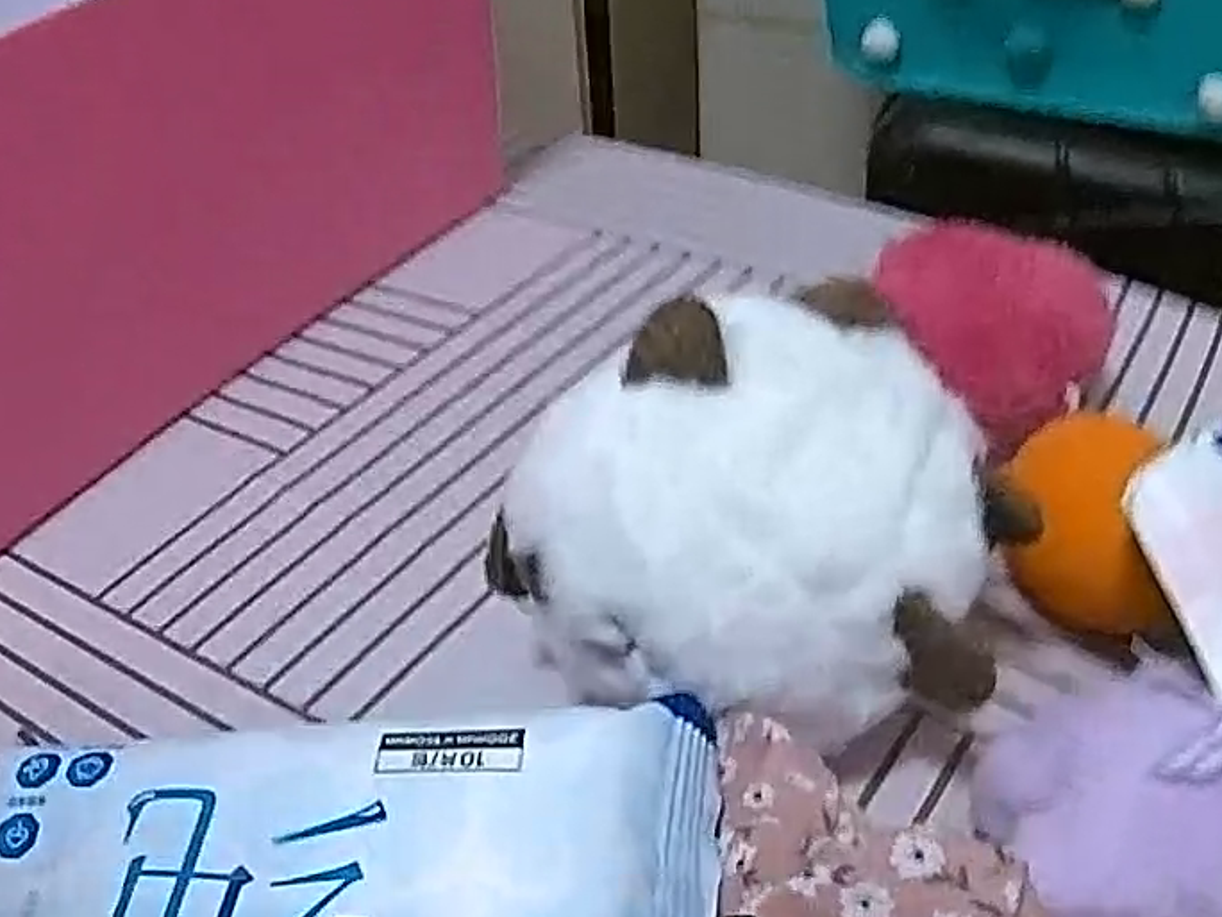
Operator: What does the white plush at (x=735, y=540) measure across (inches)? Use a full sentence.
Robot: The real width of the white plush at (x=735, y=540) is roughly 2.9 in.
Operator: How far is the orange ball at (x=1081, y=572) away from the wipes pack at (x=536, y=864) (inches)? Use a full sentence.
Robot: A string stretched from the orange ball at (x=1081, y=572) to the wipes pack at (x=536, y=864) would measure 4.6 in.
